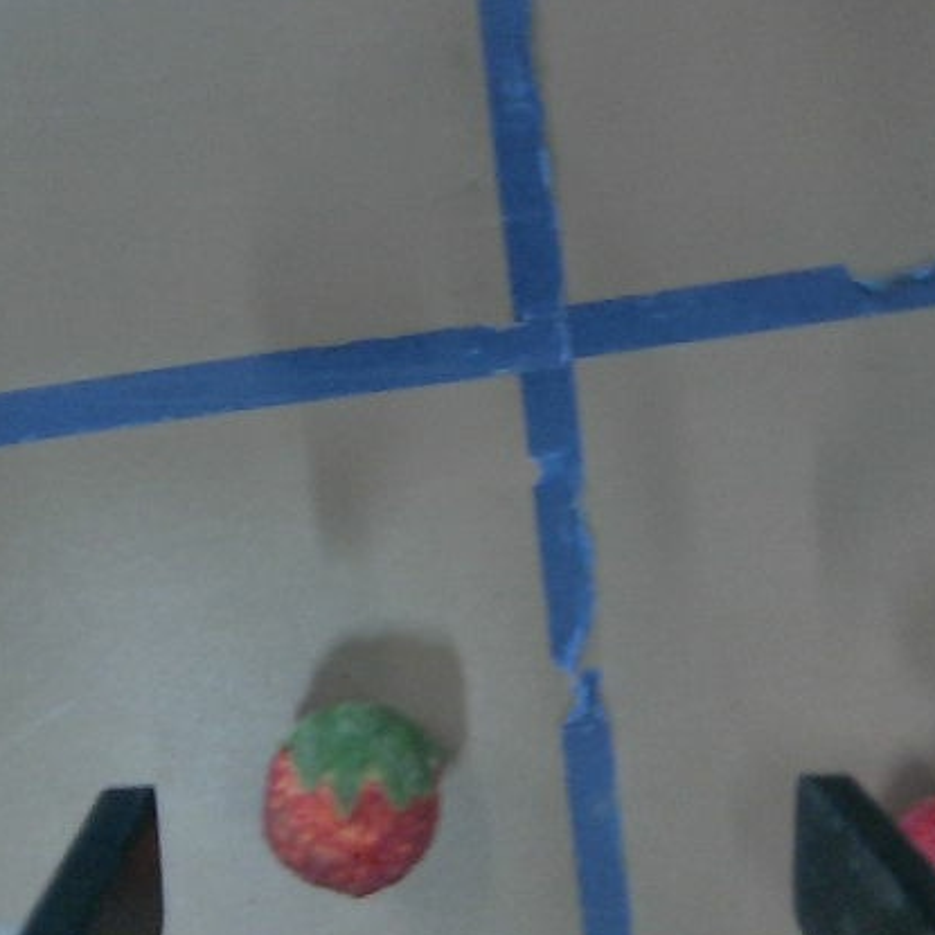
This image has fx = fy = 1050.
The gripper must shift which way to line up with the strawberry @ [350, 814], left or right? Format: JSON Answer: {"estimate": "left"}
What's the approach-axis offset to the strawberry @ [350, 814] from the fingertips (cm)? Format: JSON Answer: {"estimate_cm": 1.3}
